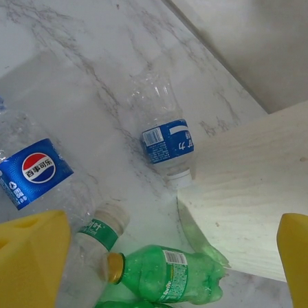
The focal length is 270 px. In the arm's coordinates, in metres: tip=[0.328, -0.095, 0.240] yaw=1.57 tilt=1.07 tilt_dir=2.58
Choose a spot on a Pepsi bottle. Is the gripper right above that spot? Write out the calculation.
Pepsi bottle: at (24, 164)
Where the gripper would land: (8, 225)
Offset right in the picture: about -0.009 m, after correcting for the viewing angle (in raw pixels, the point is right of the landing spot)
Offset up in the picture: about 0.049 m
Picture right, in the arm's axes = (cos(yaw), sin(yaw)) = (cos(1.57), sin(1.57)) = (0.001, 1.000)
Picture up, in the arm's axes = (-sin(yaw), cos(yaw)) = (-1.000, 0.001)
Move = offset right * picture right + offset up * picture up = -0.009 * (0.001, 1.000) + 0.049 * (-1.000, 0.001) = (-0.049, -0.009) m
New position = tip + move = (0.328, -0.095) + (-0.049, -0.009) = (0.279, -0.104) m
Length of the move = sqrt((-0.049)^2 + (-0.009)^2) = 0.050 m
Lined up (within 0.02 m)? 0.050 >= 0.02, so no
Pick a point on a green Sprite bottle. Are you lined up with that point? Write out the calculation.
Green Sprite bottle: at (166, 275)
Where the gripper would land: (8, 225)
Offset right in the picture: about 0.152 m
Offset up in the picture: about -0.049 m
Picture right, in the arm's axes = (cos(yaw), sin(yaw)) = (cos(1.57), sin(1.57)) = (0.001, 1.000)
Picture up, in the arm's axes = (-sin(yaw), cos(yaw)) = (-1.000, 0.001)
Move = offset right * picture right + offset up * picture up = 0.152 * (0.001, 1.000) + (-0.049) * (-1.000, 0.001) = (0.049, 0.152) m
New position = tip + move = (0.328, -0.095) + (0.049, 0.152) = (0.377, 0.057) m
Length of the move = sqrt(0.049^2 + 0.152^2) = 0.160 m
Lined up (within 0.02 m)? 0.160 >= 0.02, so no
